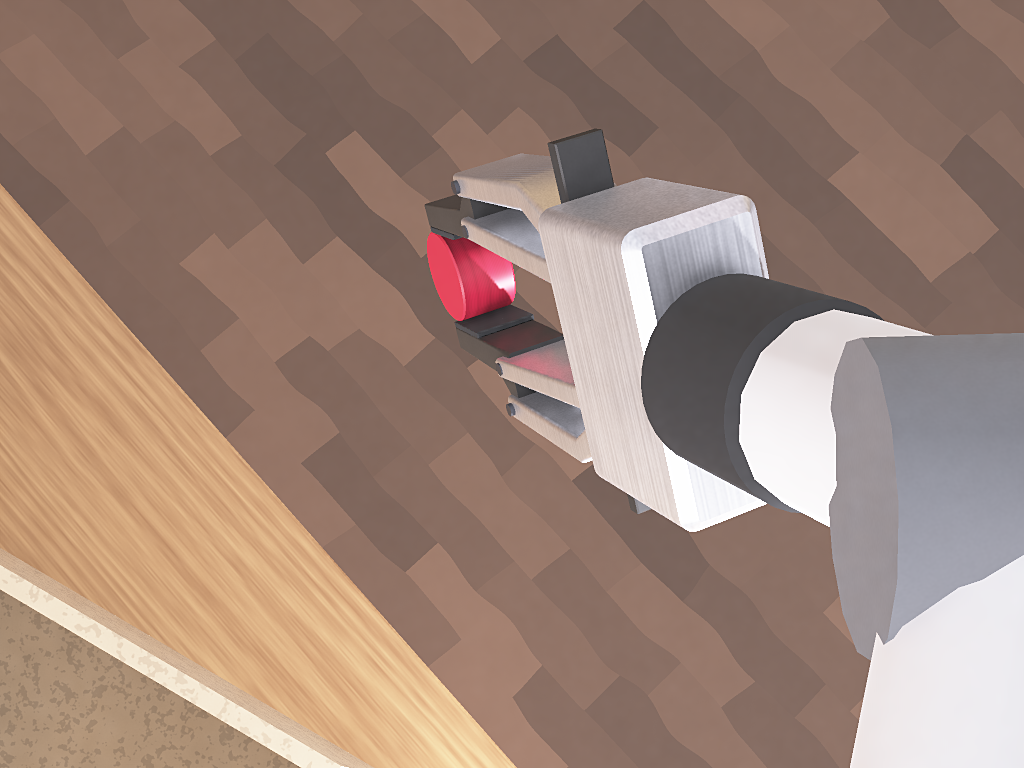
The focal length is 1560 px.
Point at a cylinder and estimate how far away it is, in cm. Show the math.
Position in the image: (469, 276)
Edge pixels: (461, 238), (486, 312)
Span in pixels = √((486 − 461)² + (312 − 238)²) = 78 px
Real span ≈ 2.9 cm
Depth = focal length × real span / span in pixels = 1560 × 2.9 / 78 = 58.0 cm
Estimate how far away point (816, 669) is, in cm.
164.2
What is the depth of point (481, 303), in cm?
55.9
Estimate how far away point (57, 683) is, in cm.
82.4
